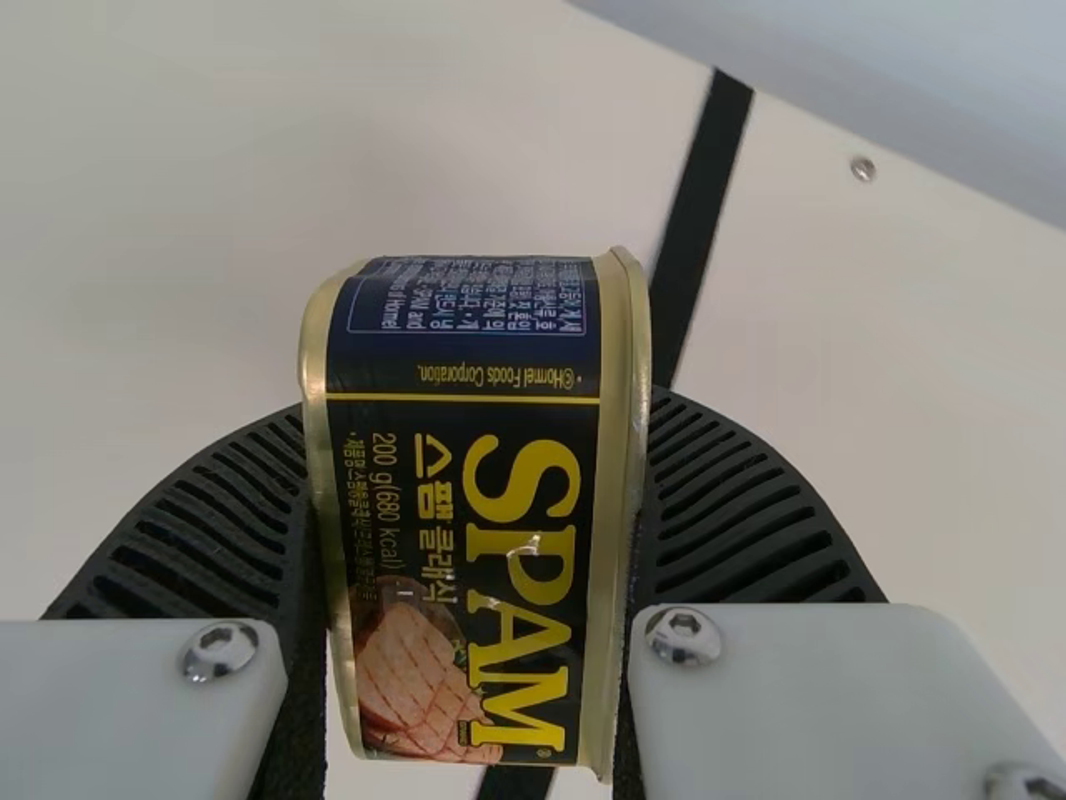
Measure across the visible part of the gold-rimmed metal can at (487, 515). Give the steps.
Real size ≈ 4.4 cm
Endpoints: (318, 515), (633, 515)
Apparent size = 633 − 318 = 315 px
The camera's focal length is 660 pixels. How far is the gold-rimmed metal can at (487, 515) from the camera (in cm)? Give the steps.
Distance from the camera = focal length × real size / apparent size = 660 × 4.4 / 315 = 9.2 cm
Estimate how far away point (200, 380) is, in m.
0.242
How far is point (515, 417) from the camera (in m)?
0.087
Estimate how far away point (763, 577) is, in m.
0.078
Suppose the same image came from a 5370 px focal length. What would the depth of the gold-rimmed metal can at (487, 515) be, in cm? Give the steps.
Distance from the camera = focal length × real size / apparent size = 5370 × 4.4 / 315 = 75.0 cm
